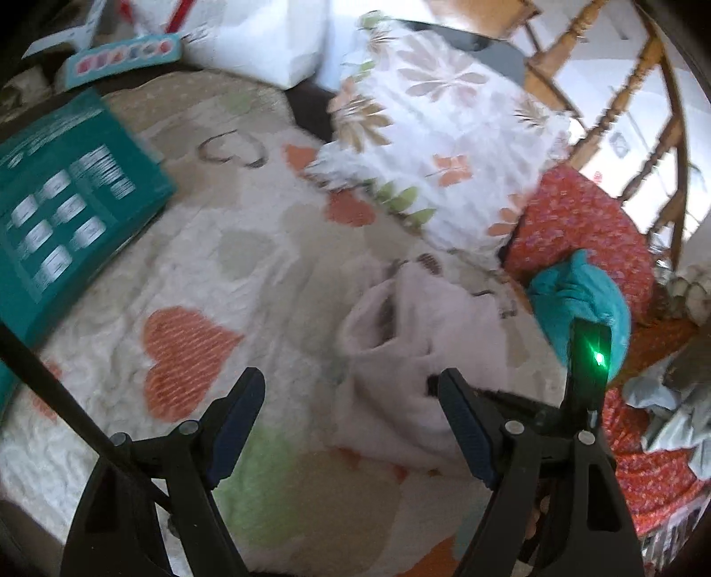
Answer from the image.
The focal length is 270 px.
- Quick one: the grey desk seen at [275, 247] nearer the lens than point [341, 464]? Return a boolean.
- I don't see the grey desk anywhere in the frame.
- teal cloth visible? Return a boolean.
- True
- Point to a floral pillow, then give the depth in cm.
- [436, 147], 40.2 centimeters
